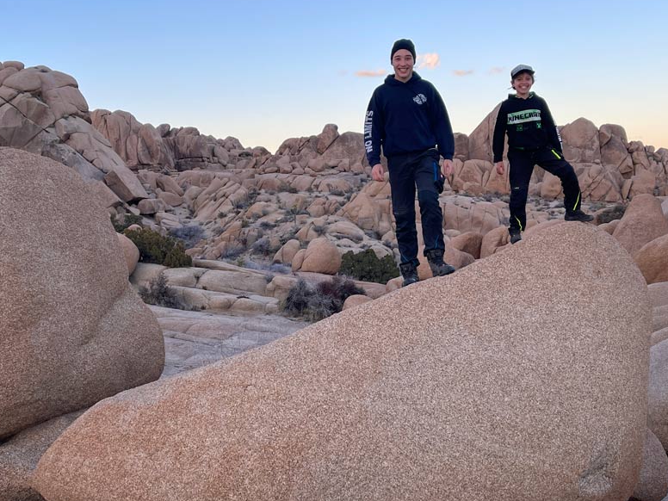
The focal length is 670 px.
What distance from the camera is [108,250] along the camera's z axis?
506cm

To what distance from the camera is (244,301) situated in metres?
14.2

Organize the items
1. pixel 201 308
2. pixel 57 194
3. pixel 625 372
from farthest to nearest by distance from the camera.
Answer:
pixel 201 308, pixel 57 194, pixel 625 372

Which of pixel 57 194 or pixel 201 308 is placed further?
pixel 201 308

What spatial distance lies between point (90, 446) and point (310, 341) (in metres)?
1.29

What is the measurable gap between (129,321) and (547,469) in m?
3.13

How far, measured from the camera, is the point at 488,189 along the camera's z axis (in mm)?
45876

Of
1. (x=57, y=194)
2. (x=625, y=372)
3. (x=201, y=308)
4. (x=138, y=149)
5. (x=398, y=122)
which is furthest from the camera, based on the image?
(x=138, y=149)

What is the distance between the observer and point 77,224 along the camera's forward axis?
15.9 feet

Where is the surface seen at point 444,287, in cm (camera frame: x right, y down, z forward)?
(64, 22, 393)

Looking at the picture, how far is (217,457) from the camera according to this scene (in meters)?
3.23

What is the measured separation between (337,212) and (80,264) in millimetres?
30522

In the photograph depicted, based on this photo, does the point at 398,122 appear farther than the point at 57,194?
Yes

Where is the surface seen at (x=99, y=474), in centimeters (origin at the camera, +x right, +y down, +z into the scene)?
(-120, 115, 333)

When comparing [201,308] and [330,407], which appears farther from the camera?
[201,308]

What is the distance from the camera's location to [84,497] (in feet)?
11.0

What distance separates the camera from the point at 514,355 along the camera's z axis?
363 centimetres

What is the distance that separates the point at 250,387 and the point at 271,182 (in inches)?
1615

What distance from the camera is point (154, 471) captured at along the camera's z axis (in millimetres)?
3263

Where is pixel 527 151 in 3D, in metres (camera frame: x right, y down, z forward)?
(2.06, -1.06, 7.27)

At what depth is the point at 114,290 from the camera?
5.01 meters

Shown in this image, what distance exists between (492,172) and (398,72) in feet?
134

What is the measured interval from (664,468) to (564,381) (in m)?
1.89
